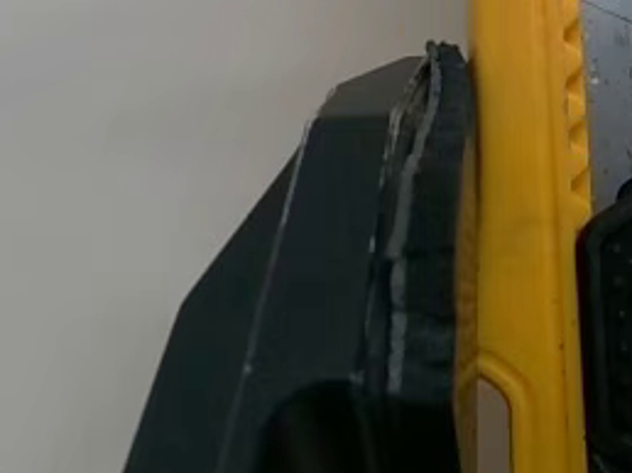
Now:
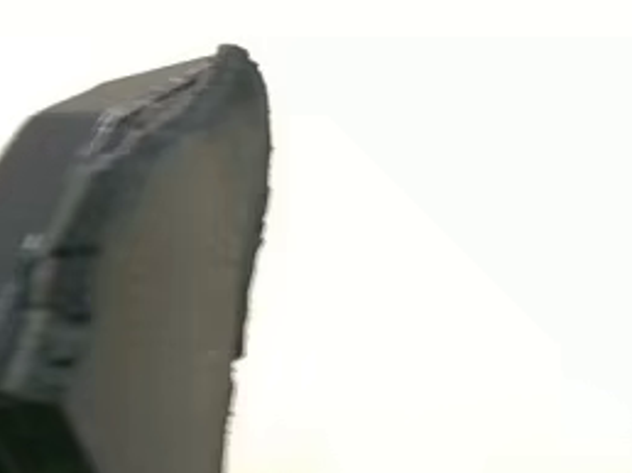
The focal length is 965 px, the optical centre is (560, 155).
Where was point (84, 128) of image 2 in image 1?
on the gripper
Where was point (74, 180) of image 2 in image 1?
on the gripper
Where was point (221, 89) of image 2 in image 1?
on the gripper
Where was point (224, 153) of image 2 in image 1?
on the gripper
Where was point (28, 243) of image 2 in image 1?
on the gripper
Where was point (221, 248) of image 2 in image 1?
on the gripper
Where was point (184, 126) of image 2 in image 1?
on the gripper
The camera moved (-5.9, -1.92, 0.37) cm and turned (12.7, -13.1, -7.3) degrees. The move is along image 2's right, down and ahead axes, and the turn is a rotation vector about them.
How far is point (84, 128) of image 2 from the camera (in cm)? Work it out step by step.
Match in image 1: it moves with the camera, so can't triangulate
Depth ≈ 6.9 cm
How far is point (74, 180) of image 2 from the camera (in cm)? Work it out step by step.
Match in image 1: it moves with the camera, so can't triangulate
Depth ≈ 6.4 cm
